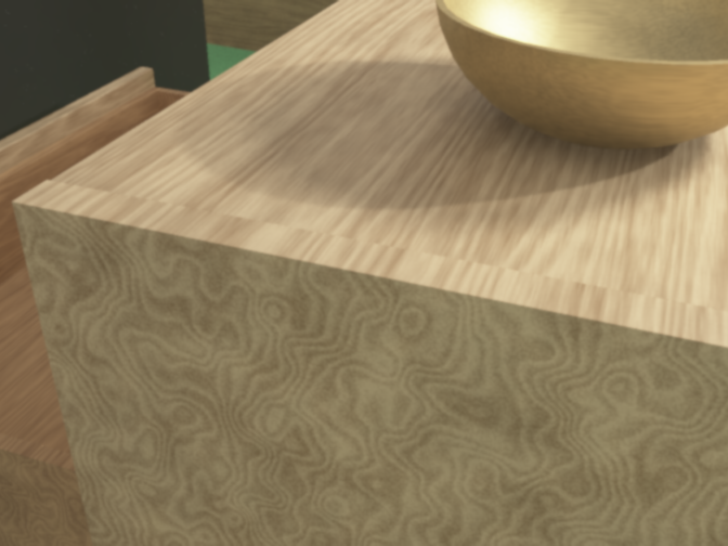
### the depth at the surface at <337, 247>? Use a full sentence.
The surface at <337, 247> appears at a camera distance of 23 cm.

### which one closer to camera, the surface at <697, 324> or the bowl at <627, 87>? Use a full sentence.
Comparing how far the surface at <697, 324> and the bowl at <627, 87> are from the camera, the nearer is the surface at <697, 324>.

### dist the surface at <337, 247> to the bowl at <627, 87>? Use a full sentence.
The distance from the surface at <337, 247> to the bowl at <627, 87> is 10 cm.

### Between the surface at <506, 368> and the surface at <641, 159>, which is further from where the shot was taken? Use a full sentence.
Given the surface at <641, 159> and the surface at <506, 368>, the farther one from the lens is the surface at <641, 159>.

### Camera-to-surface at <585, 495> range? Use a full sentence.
Looking through the camera, the surface at <585, 495> is about 23 cm away.

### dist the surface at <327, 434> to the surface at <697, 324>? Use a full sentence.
The surface at <327, 434> and the surface at <697, 324> sit about 11 cm from each other.

